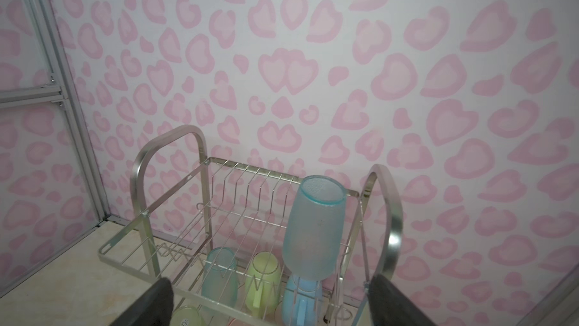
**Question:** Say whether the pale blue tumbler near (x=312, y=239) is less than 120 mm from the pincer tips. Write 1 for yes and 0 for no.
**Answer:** 0

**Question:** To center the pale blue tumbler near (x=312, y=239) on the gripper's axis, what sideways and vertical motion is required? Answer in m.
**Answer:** Right 0.057 m / down 0.111 m

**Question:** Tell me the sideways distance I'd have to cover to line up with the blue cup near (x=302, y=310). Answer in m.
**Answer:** Right 0.063 m

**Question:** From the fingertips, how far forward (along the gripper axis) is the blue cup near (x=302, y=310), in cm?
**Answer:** ~18.1 cm

